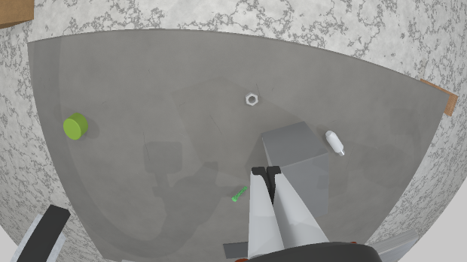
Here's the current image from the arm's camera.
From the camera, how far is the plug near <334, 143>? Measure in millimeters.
258 millimetres

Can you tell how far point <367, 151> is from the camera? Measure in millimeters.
289 millimetres

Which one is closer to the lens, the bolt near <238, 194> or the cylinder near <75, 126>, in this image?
The cylinder

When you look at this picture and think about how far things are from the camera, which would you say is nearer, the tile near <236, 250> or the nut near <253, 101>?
The nut

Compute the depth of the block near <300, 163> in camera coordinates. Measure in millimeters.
193 millimetres

